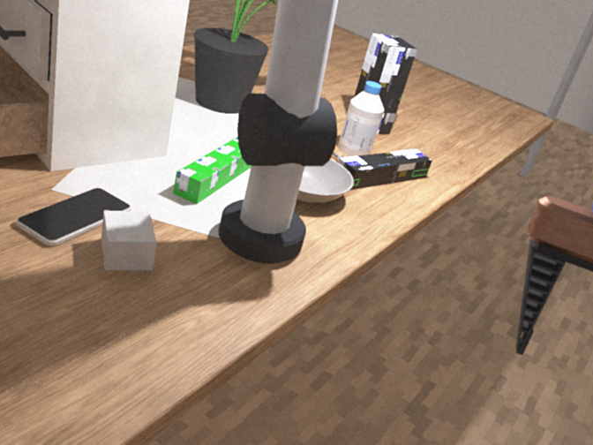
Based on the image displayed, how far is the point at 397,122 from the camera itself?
1522 millimetres

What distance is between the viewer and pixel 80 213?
910mm

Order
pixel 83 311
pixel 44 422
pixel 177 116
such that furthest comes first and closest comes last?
1. pixel 177 116
2. pixel 83 311
3. pixel 44 422

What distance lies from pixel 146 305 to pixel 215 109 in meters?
0.619

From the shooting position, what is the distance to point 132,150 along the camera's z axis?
107.2 cm

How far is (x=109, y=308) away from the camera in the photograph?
0.777 metres

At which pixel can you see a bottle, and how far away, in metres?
(362,122), 1.261 metres

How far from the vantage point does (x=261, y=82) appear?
5.031 feet

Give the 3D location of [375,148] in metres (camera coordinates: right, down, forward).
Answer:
(0.162, -0.151, 1.360)

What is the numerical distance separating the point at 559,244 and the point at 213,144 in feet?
2.758

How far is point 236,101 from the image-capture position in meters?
1.321

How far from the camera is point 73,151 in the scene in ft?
3.297

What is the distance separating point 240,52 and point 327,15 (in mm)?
485

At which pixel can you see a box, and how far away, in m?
(128, 240), 0.821 m

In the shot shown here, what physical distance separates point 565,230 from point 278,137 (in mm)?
453

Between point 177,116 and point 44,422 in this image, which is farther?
point 177,116

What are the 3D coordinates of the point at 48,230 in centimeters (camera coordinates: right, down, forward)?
(-31.5, 1.1, 86.1)

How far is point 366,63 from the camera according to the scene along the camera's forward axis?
1.388 meters
